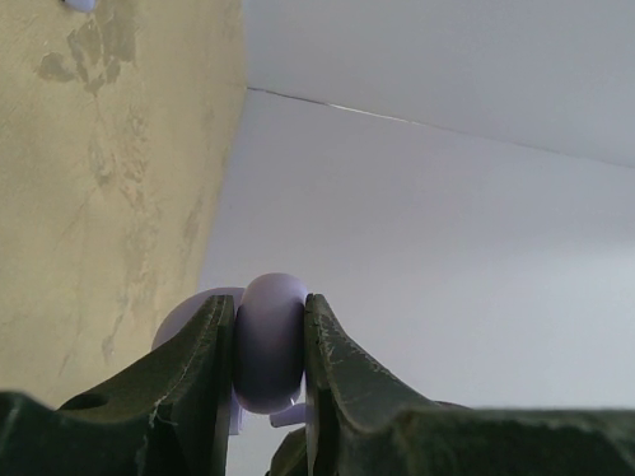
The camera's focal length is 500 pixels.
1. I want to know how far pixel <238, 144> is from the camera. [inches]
34.2 in
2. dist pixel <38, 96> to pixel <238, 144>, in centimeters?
65.8 cm
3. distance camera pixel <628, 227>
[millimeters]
927 mm
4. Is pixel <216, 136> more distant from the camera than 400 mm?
yes
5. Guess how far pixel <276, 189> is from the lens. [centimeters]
85.8 cm
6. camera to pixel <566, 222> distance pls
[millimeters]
914 mm
